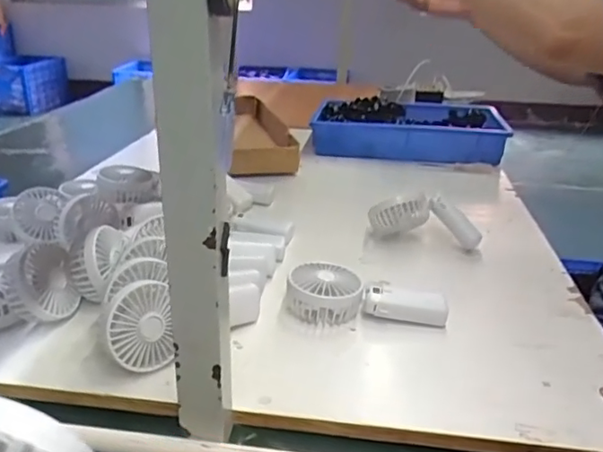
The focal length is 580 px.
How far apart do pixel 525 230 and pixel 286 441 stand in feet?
1.904

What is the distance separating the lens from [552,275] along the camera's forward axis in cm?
78.5

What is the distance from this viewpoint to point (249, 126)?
1565 millimetres

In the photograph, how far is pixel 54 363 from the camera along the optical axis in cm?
56.0

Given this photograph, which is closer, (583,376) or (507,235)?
(583,376)

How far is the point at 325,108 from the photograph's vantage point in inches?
54.76

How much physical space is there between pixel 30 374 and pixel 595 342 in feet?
1.928

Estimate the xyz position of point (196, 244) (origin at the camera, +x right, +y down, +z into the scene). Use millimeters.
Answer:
(-76, 13, 408)

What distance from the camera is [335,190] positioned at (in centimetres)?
116.8

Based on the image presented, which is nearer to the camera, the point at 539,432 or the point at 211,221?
the point at 211,221

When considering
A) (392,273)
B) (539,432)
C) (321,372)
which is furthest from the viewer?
(392,273)

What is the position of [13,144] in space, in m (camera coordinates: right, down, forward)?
(-0.684, -0.191, 1.344)

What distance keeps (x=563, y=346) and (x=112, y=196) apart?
63.8cm

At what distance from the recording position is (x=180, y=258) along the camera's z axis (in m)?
0.412

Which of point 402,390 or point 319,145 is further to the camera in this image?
point 319,145

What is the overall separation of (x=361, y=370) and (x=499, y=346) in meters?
0.163

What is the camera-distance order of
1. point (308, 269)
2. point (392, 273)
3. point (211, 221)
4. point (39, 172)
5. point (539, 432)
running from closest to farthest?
point (211, 221) < point (539, 432) < point (308, 269) < point (392, 273) < point (39, 172)

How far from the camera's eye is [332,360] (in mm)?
599

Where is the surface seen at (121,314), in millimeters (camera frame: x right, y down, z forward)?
(-169, 83, 530)

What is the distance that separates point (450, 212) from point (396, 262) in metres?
0.102

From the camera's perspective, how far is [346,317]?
0.653 meters

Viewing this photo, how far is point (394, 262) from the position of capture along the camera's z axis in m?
0.799

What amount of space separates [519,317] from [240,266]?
340mm
